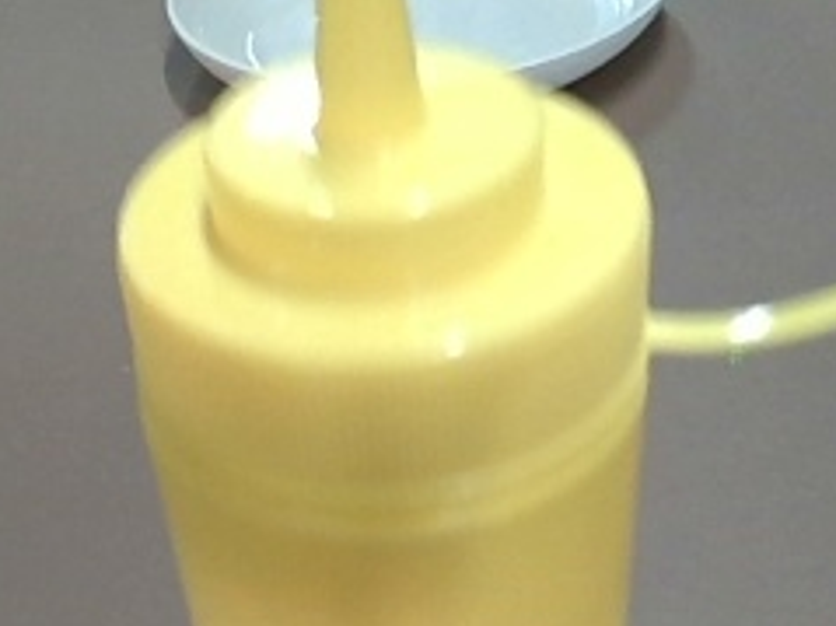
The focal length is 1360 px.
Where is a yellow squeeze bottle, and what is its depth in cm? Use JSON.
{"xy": [390, 257], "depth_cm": 13.6}
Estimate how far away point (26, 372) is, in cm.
41.4
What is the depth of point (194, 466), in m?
0.15
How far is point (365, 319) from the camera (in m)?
0.14
